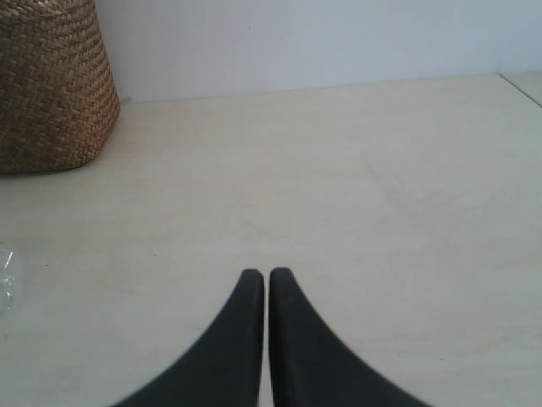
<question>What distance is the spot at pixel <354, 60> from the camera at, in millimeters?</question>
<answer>652 millimeters</answer>
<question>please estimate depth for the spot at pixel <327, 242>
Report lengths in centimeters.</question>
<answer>38.3 centimeters</answer>
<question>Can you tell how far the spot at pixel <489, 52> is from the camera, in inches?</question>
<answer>25.7 inches</answer>
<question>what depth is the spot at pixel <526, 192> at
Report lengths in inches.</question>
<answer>16.6 inches</answer>
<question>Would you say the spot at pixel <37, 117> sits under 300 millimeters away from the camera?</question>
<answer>no</answer>
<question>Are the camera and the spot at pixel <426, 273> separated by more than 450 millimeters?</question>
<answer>no</answer>
